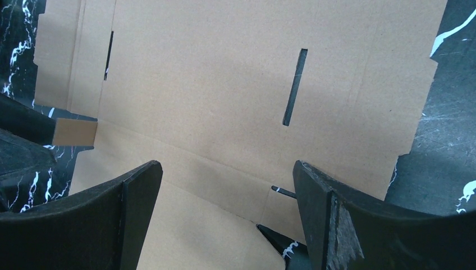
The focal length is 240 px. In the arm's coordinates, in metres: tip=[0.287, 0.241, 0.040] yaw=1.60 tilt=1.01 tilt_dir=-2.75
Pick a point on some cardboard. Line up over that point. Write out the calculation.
Cardboard: pixel (187, 105)
Spot straight below the gripper: (244, 163)
Gap right in the picture: about -0.051 m
Gap up in the picture: about 0.045 m
Picture right, in the arm's axes = (cos(yaw), sin(yaw)) = (cos(1.60), sin(1.60)) = (-0.029, 1.000)
Picture up, in the arm's axes = (-sin(yaw), cos(yaw)) = (-1.000, -0.029)
Move = gap right * picture right + gap up * picture up = -0.051 * (-0.029, 1.000) + 0.045 * (-1.000, -0.029) = (-0.044, -0.052) m
Goal = tip + move = (0.287, 0.241) + (-0.044, -0.052) = (0.243, 0.189) m
Length of the move = sqrt((-0.044)^2 + (-0.052)^2) = 0.068 m
Already lined up (within 0.02 m)? 0.068 >= 0.02, so no
